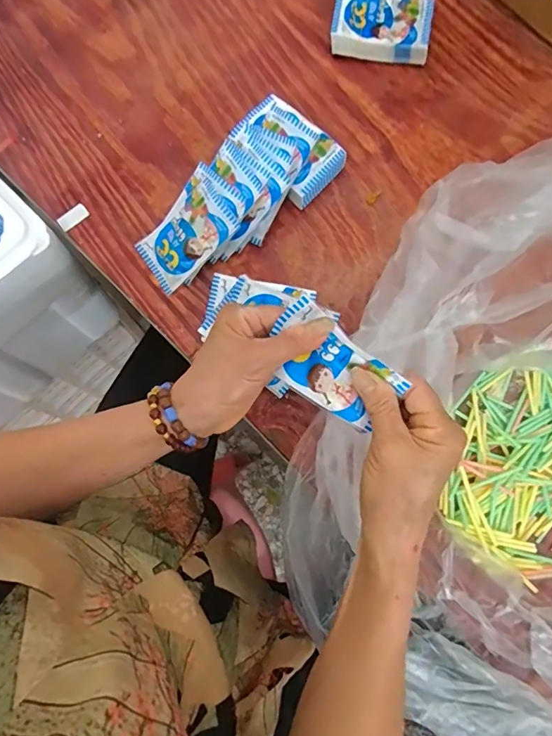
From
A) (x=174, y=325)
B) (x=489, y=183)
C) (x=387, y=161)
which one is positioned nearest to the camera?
(x=489, y=183)

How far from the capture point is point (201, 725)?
1.014 feet

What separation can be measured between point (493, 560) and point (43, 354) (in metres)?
0.57

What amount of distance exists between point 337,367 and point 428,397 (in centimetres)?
6.5

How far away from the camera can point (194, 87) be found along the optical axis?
0.55m

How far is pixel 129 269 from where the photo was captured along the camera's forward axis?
49.5 centimetres

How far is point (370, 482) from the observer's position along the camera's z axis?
30.4 centimetres

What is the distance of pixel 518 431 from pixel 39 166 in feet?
1.88

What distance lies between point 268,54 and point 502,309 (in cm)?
39.8

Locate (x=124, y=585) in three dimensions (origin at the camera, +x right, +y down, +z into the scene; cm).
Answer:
(-10.6, 15.2, 31.7)

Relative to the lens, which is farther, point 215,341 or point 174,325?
point 174,325

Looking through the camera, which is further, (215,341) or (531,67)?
(531,67)

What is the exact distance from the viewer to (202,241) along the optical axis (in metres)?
0.47

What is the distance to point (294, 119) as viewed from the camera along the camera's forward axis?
480mm

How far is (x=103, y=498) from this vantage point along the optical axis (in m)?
0.47

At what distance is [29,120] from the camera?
0.54m

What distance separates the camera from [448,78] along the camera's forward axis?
0.55 m

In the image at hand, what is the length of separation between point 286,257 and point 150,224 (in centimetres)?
14.8

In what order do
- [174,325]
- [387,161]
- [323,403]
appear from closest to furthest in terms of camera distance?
1. [323,403]
2. [174,325]
3. [387,161]

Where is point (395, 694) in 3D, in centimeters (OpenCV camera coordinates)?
(7.8, 21.4, 29.3)

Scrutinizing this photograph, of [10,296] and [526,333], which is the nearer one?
[526,333]

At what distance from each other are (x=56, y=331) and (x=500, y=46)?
0.63 m

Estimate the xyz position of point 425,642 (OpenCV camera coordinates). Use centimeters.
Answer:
(12.1, 22.3, 36.4)
